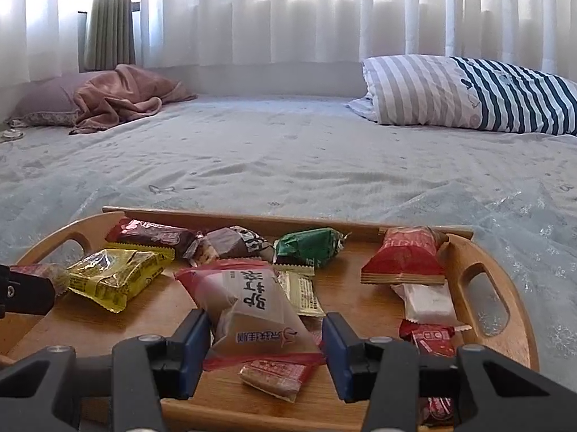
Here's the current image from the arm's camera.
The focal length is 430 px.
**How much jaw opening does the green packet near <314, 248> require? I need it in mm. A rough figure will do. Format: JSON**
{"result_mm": 30}

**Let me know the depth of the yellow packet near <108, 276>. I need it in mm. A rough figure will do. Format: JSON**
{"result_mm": 306}

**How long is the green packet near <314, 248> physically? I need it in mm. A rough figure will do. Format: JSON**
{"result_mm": 56}

